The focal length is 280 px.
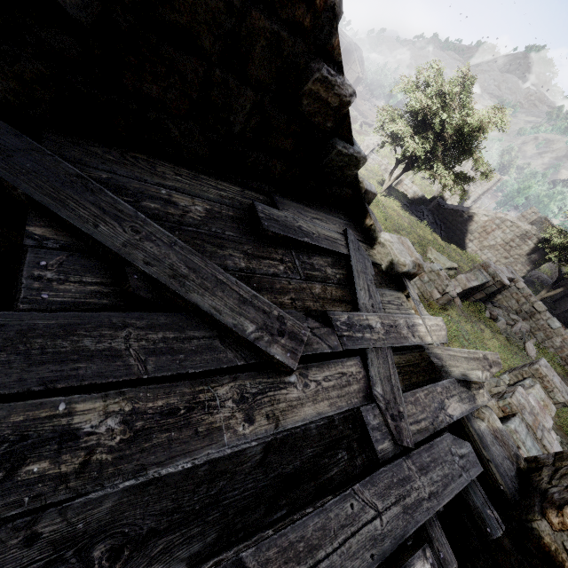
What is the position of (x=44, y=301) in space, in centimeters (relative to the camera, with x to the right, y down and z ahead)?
(-117, 8, 139)

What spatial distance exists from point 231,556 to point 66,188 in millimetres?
2125

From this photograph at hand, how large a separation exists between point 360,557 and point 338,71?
3526 millimetres

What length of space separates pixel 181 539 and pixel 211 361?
76 cm

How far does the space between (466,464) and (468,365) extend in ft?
4.12

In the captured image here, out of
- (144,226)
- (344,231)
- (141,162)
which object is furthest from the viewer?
(344,231)

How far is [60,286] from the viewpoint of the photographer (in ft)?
4.81

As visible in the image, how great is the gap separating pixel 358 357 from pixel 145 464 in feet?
5.79

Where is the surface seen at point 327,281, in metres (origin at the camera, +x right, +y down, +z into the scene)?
(0.45, -0.02, 2.95)

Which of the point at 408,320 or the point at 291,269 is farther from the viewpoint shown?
the point at 408,320

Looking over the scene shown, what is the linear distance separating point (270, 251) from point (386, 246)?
1996 millimetres

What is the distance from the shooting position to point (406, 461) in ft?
6.89

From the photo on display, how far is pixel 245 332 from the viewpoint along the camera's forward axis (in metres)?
1.76

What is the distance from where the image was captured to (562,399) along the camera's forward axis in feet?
31.1

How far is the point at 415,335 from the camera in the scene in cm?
329

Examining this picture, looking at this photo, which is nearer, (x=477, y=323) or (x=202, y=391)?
(x=202, y=391)

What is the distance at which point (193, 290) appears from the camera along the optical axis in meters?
1.75

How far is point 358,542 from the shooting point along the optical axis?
1.57 metres

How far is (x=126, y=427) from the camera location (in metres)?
1.28

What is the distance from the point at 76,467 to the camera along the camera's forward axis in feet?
3.67

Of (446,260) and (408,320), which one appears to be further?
(446,260)

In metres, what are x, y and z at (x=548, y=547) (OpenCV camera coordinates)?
(2.28, 2.26, 2.44)

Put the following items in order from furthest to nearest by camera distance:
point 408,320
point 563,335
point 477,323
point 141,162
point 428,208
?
point 428,208
point 563,335
point 477,323
point 408,320
point 141,162
